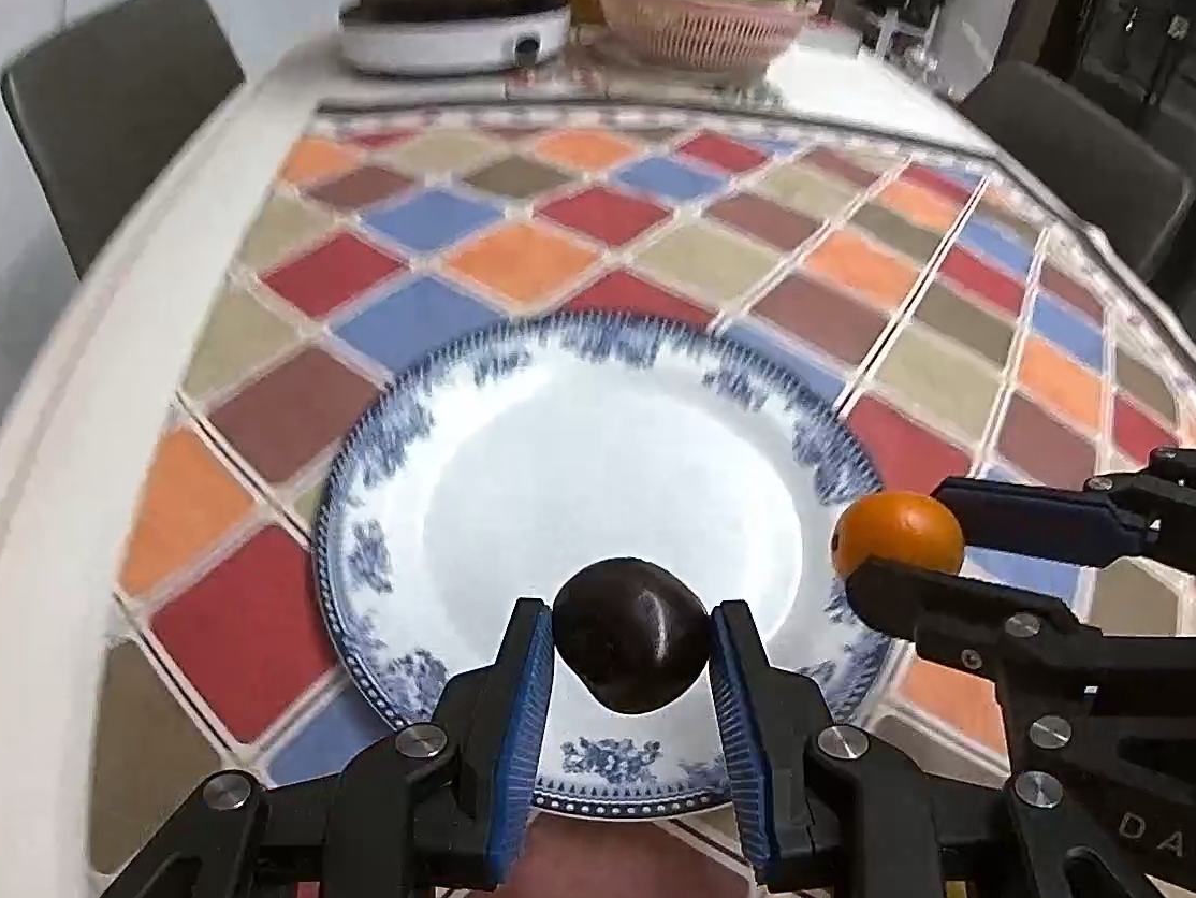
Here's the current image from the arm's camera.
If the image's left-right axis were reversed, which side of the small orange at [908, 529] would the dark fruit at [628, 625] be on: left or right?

right

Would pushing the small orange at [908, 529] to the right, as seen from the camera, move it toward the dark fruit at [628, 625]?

no

